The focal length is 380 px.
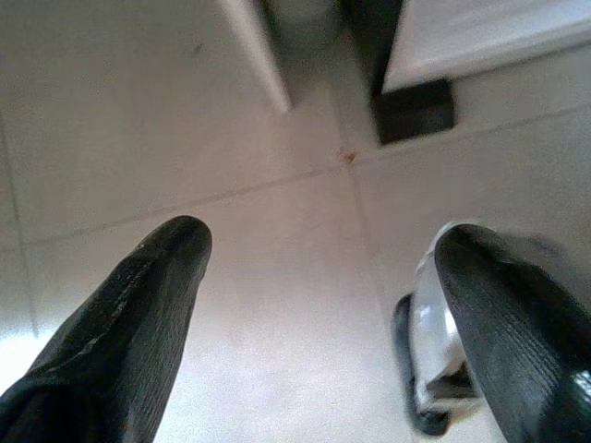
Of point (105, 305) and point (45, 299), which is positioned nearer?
point (105, 305)

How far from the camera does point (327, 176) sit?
56.8 cm

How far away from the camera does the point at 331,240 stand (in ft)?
1.849

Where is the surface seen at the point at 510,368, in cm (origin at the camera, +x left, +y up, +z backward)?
(-3.9, -2.8, -6.9)

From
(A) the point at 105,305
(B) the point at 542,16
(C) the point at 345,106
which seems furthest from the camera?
(C) the point at 345,106

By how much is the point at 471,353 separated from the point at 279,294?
1.625 ft

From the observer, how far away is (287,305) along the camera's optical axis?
0.567 meters

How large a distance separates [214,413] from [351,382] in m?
0.216

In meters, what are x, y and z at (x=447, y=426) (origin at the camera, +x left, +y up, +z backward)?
(-0.201, -0.283, -0.505)

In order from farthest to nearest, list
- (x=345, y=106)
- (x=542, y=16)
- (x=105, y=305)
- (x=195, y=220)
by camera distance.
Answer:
(x=345, y=106), (x=542, y=16), (x=195, y=220), (x=105, y=305)

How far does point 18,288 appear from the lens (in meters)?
0.622

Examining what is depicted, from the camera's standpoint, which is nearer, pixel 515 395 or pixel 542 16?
pixel 515 395

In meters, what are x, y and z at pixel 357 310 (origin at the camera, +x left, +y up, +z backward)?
(-0.086, -0.135, -0.555)

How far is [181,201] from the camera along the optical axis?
0.593 meters

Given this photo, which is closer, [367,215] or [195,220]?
[195,220]

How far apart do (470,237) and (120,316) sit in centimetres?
7.7

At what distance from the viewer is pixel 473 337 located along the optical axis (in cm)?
8.4

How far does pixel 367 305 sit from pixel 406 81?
32.2 cm

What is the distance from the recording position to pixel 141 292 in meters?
0.065

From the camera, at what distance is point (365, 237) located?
1.829 ft

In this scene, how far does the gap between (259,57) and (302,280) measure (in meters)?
0.315

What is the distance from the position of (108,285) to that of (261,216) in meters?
0.511

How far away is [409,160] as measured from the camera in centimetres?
55.3
